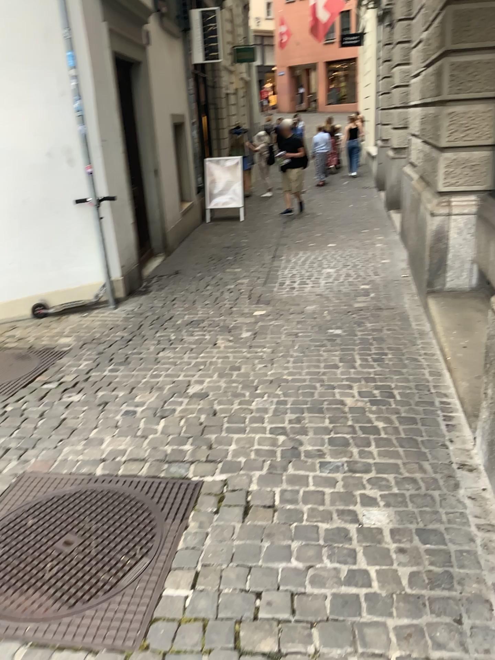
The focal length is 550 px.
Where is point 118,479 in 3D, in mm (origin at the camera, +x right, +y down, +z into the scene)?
(-536, 658, 2307)

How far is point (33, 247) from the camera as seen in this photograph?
15.1ft

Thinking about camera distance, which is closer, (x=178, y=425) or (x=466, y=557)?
(x=466, y=557)

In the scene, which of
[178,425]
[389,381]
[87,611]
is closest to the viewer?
[87,611]

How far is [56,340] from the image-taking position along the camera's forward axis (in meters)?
4.11

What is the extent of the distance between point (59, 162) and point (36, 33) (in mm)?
956

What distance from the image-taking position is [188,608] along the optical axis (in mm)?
1636

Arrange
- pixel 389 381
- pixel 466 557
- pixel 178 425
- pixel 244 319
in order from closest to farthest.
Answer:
pixel 466 557 < pixel 178 425 < pixel 389 381 < pixel 244 319

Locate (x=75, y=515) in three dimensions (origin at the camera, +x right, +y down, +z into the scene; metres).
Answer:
(-0.66, 0.74, 2.10)

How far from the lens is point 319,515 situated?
6.58 feet

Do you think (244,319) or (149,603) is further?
(244,319)

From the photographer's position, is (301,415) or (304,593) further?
(301,415)

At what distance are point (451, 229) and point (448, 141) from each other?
62 centimetres

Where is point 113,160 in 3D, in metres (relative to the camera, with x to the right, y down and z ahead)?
(-1.18, -1.45, 4.89)

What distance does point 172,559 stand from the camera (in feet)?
6.03

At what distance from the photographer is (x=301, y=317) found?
441cm

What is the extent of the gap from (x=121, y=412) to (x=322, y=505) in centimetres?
130

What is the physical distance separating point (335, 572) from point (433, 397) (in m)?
1.44

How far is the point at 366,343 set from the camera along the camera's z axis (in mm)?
3783

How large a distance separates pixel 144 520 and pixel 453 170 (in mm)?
3238

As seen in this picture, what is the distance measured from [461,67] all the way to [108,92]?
290 centimetres

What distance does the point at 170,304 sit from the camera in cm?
488

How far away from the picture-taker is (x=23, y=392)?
3252 millimetres
